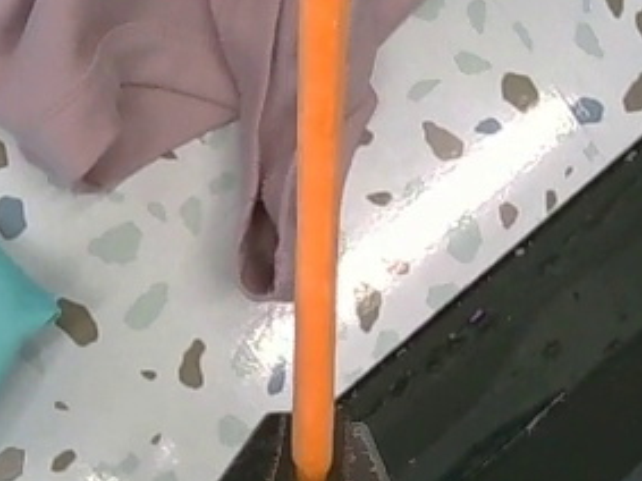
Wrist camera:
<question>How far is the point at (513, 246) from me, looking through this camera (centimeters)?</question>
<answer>Estimated at 37.6 centimeters.</answer>
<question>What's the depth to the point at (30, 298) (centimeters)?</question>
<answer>Maybe 30.9 centimeters.</answer>
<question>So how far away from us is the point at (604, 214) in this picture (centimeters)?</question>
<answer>38.1 centimeters.</answer>
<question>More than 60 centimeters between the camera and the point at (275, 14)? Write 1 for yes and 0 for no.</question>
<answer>0</answer>
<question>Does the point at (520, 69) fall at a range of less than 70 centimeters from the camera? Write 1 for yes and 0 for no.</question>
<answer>1</answer>
